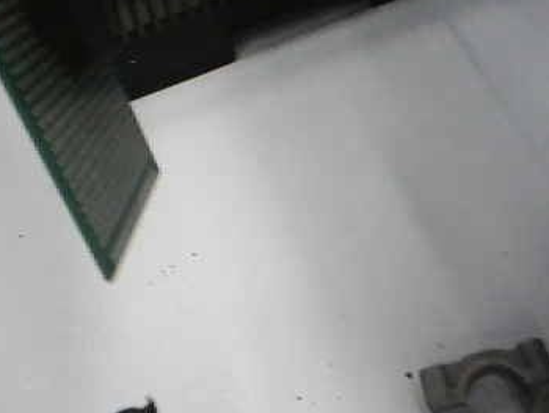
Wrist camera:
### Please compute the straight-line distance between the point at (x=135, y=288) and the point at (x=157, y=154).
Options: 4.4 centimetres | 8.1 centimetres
8.1 centimetres

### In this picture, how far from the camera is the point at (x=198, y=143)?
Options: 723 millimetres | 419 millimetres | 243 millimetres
419 millimetres

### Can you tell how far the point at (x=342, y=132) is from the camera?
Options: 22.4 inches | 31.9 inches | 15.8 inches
15.8 inches

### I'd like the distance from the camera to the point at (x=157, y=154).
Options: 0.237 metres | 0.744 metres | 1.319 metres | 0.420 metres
0.420 metres

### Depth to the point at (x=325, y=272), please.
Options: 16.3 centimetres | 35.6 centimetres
35.6 centimetres

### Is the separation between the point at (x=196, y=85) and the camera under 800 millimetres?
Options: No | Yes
Yes

